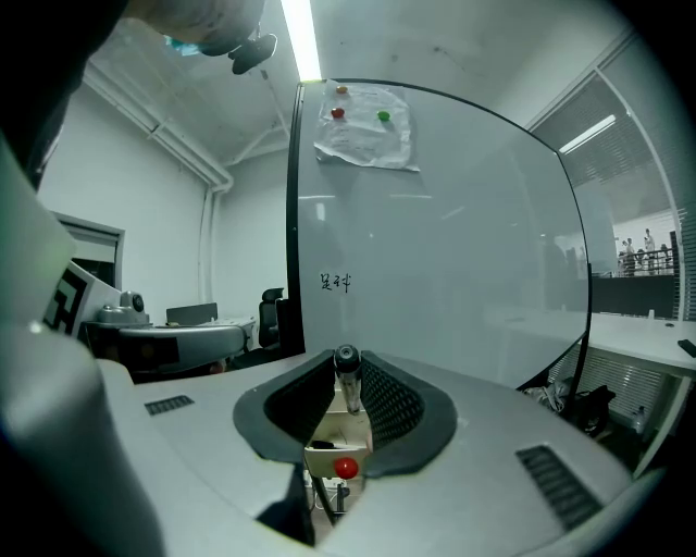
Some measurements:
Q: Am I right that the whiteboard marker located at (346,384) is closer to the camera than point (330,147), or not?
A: yes
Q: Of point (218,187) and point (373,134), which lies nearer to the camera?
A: point (373,134)
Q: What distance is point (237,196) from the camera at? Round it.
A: 2.2 m
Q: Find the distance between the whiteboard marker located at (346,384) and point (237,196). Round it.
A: 3.0 m
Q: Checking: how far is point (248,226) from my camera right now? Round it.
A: 2.2 m
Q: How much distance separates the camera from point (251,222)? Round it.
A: 2.2 m
